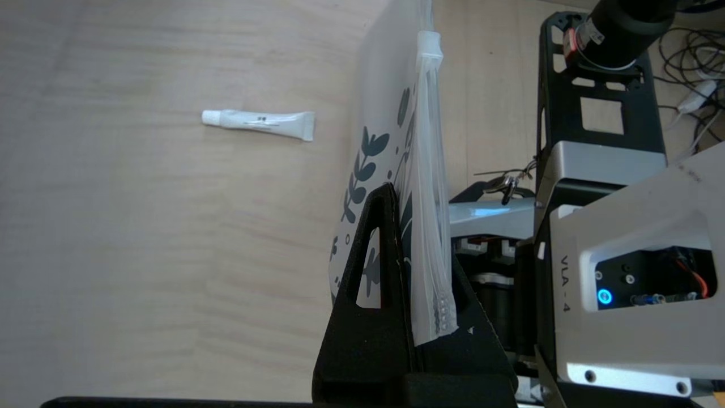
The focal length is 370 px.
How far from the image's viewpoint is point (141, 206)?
0.232 metres

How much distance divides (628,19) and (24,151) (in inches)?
23.07

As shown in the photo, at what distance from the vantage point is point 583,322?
14.20 inches

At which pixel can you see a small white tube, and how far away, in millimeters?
(258, 122), 252 millimeters

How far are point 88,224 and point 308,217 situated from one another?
0.134 metres

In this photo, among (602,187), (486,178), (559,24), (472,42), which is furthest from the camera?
(472,42)

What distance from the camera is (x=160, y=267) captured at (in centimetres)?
22.2

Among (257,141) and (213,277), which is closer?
(213,277)

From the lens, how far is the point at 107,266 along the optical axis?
0.717 ft

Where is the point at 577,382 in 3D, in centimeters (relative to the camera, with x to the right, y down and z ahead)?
(22.2, 17.9, 37.7)

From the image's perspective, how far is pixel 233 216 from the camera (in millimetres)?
237

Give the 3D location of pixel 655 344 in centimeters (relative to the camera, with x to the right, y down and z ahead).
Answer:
(20.7, 9.6, 25.8)

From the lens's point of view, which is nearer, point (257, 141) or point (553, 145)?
point (257, 141)

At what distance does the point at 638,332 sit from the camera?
278 mm

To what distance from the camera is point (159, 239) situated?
22.7 cm

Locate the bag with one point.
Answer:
(391, 142)

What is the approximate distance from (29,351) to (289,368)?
140 millimetres

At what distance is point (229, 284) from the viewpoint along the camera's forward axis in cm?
22.3

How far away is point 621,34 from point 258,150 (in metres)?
0.455
